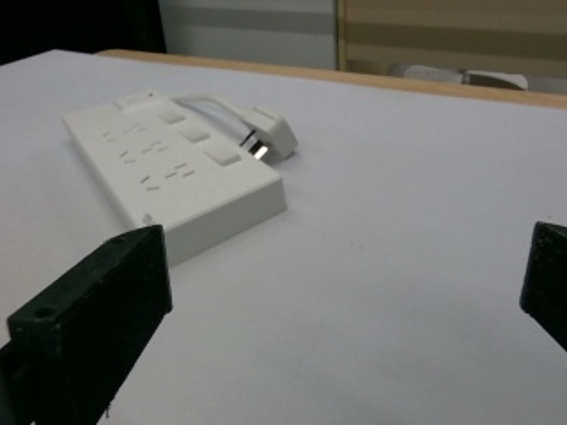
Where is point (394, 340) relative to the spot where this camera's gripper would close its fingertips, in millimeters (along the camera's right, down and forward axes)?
(31, 49, 51)

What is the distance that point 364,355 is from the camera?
0.159 meters

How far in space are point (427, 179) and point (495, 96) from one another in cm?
22.6

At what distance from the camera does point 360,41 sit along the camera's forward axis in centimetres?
146.4

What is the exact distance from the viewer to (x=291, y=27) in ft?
4.948

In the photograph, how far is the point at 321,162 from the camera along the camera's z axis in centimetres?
29.0

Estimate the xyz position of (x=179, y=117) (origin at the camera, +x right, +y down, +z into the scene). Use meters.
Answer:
(-0.082, -0.076, 0.314)

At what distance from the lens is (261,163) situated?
24.3 cm

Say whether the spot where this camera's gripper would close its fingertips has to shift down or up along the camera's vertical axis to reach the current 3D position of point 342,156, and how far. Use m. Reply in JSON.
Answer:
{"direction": "up", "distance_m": 0.049}

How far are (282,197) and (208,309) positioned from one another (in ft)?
0.272

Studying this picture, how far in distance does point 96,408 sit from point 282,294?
126 mm

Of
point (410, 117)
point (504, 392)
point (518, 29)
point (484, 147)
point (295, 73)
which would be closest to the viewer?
point (504, 392)

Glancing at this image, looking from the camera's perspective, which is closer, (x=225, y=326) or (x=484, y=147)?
(x=225, y=326)

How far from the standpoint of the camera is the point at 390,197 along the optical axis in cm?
24.4

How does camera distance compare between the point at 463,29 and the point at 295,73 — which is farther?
the point at 463,29

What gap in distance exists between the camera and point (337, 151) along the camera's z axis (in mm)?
299

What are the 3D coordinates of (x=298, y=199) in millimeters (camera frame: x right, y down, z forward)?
(10, -9, 253)

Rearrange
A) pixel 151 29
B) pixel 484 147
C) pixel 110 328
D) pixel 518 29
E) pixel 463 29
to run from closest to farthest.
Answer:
1. pixel 110 328
2. pixel 484 147
3. pixel 518 29
4. pixel 463 29
5. pixel 151 29

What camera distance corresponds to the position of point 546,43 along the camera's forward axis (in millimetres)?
1158

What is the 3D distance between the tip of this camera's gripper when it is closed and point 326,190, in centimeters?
15.0

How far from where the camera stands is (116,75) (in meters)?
0.513

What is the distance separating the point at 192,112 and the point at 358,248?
25.3cm

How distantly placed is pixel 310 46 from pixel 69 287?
63.06 inches

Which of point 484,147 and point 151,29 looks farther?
point 151,29

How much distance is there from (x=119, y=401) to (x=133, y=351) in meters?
0.095

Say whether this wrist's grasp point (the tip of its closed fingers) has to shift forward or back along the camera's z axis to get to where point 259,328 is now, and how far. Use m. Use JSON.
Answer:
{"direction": "forward", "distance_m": 0.064}

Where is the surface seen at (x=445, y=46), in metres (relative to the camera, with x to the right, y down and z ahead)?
(0.576, -0.588, 1.321)
